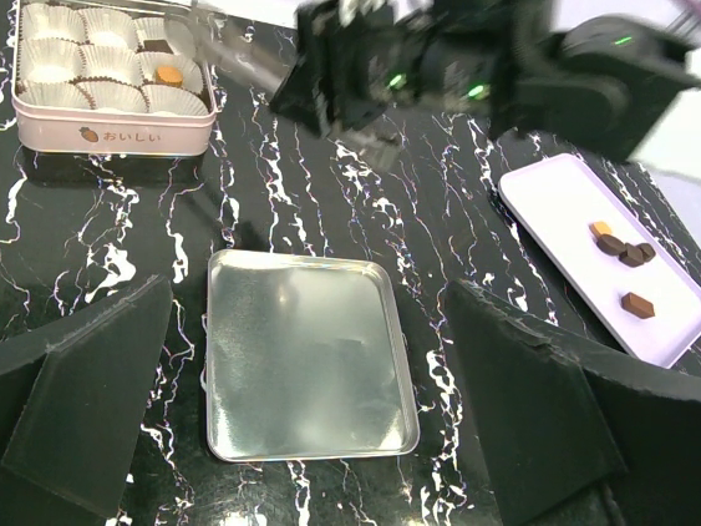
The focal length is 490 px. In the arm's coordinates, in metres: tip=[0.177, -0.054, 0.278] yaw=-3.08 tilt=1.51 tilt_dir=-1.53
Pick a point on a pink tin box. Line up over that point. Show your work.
Pink tin box: pixel (108, 80)
Going straight down, the gripper lands at: (188, 464)
Gap right in the image ≈ -0.141 m
Gap up in the image ≈ 0.336 m
Image right, in the arm's axes = (cos(yaw), sin(yaw)) = (cos(-3.08), sin(-3.08)) = (-0.998, -0.062)
Image up, in the arm's axes = (-sin(yaw), cos(yaw)) = (0.062, -0.998)
Move = gap right × image right + gap up × image up = -0.141 × (-0.998, -0.062) + 0.336 × (0.062, -0.998) = (0.162, -0.327) m
Target = tip + move = (0.177, -0.054) + (0.162, -0.327) = (0.339, -0.381) m
Distance to move = √(0.162² + (-0.327)²) = 0.365 m
Lined up to begin with (within 0.02 m)? 0.365 ≥ 0.02, so no
